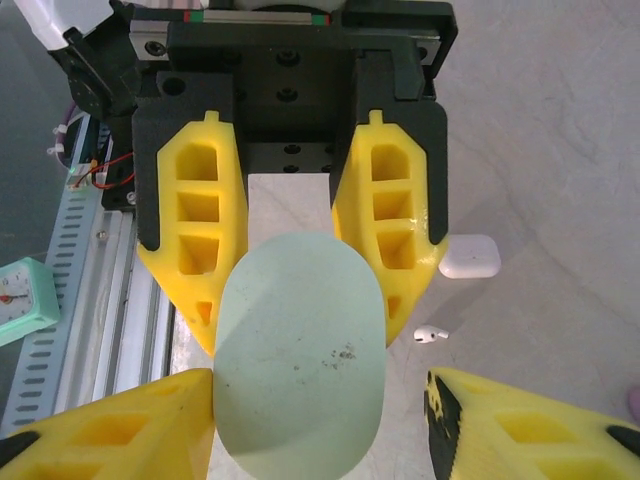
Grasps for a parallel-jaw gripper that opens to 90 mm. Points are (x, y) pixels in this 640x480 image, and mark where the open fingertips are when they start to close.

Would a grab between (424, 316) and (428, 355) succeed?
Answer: Yes

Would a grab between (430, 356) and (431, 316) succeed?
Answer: Yes

